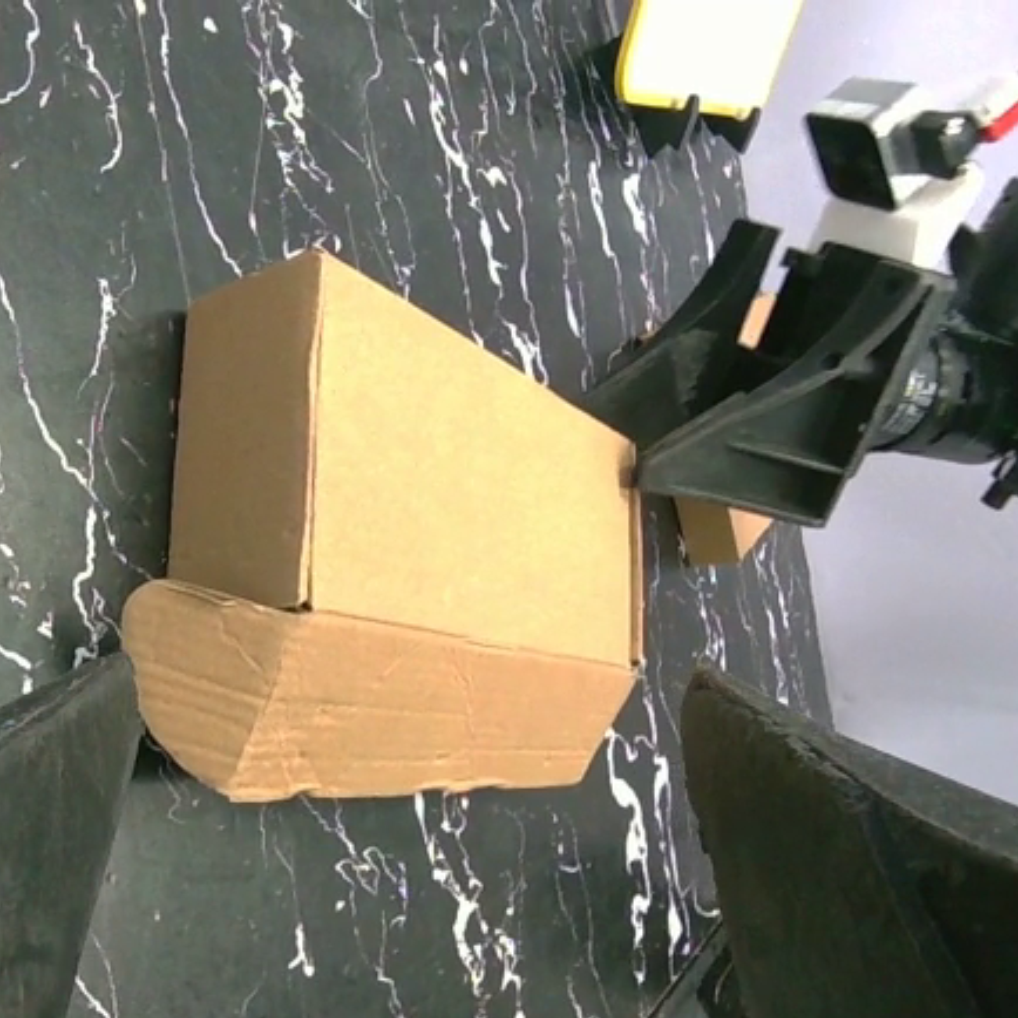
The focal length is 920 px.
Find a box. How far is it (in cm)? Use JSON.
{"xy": [392, 608], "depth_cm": 23.6}
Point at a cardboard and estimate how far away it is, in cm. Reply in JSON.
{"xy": [721, 533], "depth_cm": 52.0}
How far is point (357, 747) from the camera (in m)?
0.245
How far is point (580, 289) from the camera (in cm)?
46.5
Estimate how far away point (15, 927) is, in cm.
10.5
